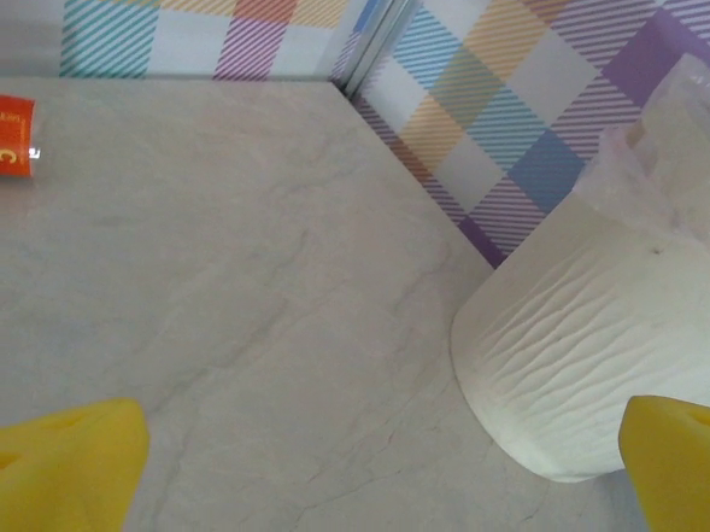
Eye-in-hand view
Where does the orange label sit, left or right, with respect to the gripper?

Left.

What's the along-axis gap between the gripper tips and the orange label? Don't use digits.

Two hundred eighty-one millimetres.

